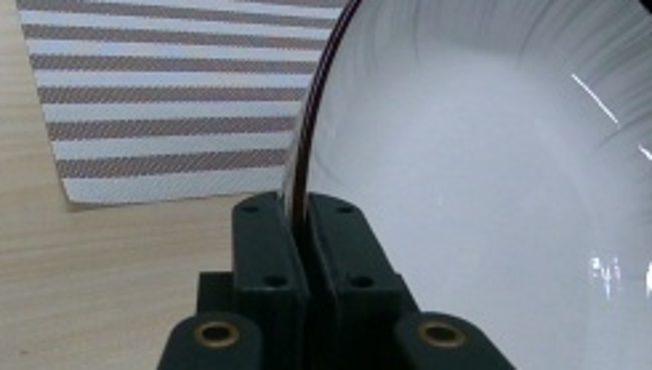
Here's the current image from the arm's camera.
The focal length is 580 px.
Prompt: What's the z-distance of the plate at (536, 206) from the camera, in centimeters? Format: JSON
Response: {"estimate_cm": 19.8}

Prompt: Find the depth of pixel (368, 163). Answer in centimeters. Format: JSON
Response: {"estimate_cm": 16.5}

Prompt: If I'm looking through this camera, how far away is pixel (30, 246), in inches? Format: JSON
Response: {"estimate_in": 7.9}

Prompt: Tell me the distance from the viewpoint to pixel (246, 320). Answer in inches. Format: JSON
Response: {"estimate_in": 2.9}

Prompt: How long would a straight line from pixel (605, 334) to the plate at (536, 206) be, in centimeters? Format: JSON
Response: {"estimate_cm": 4.8}

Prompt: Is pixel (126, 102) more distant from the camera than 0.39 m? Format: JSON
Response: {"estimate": false}

